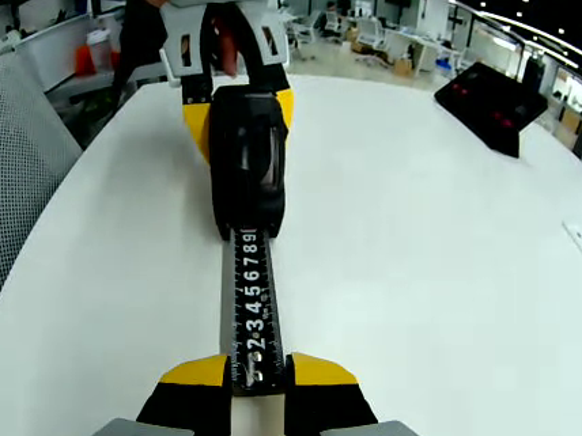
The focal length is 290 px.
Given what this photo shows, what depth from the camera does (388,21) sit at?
4.238m

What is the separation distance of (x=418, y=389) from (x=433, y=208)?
0.534ft

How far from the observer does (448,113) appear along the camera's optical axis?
469mm

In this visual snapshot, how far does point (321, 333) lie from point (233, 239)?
0.239ft

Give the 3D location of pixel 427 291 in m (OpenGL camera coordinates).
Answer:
(0.092, -0.048, -0.173)

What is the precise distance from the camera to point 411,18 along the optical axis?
414.9cm

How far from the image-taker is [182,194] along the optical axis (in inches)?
8.52

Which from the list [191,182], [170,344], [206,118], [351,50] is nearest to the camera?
[170,344]

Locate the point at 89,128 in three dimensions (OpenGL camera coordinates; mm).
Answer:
(-911, 413, -1033)

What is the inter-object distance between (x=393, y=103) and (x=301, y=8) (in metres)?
5.205

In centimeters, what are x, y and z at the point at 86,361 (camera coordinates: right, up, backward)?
(-10.5, -7.8, -10.9)

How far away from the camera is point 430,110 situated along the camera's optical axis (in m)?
0.459

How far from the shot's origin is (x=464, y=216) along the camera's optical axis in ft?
0.776

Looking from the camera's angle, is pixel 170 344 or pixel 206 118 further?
pixel 206 118

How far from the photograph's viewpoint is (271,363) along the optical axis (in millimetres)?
111

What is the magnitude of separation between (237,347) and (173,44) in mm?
198

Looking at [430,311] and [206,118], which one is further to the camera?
[206,118]

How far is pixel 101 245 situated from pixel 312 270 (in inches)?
5.69

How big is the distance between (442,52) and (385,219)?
455.3 centimetres

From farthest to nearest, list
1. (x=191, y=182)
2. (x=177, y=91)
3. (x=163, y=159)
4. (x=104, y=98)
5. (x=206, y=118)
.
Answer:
1. (x=104, y=98)
2. (x=177, y=91)
3. (x=163, y=159)
4. (x=191, y=182)
5. (x=206, y=118)

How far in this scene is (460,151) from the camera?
34.4 cm

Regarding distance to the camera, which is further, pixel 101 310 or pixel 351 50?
pixel 351 50

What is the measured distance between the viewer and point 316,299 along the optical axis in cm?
16.2
